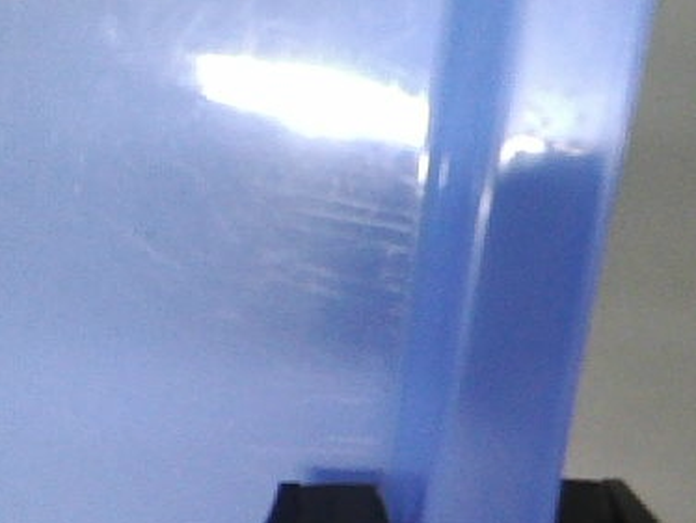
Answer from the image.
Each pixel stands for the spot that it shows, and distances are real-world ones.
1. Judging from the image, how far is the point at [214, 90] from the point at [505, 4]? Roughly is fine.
57 mm
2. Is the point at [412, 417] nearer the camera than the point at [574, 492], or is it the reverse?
the point at [574, 492]
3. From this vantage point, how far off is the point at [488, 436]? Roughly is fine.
91 mm
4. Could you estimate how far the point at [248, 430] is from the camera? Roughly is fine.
152 mm
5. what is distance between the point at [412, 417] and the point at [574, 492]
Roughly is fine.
37 mm
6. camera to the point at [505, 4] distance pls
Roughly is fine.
107 mm
